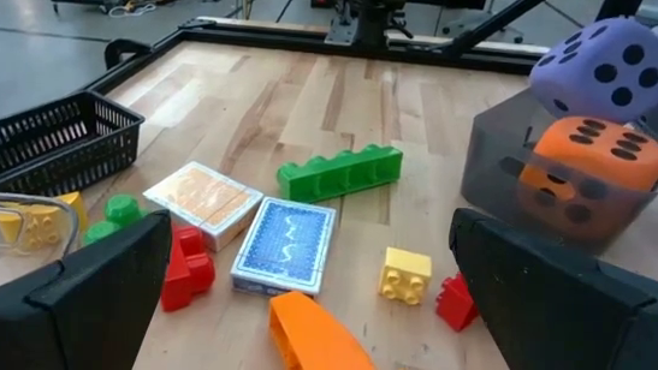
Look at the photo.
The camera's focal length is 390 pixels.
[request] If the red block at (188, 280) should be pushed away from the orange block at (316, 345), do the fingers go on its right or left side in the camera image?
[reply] Right
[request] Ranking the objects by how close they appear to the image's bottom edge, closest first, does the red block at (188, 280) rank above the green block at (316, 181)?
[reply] Yes
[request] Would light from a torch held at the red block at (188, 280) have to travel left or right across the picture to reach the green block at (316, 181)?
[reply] Right
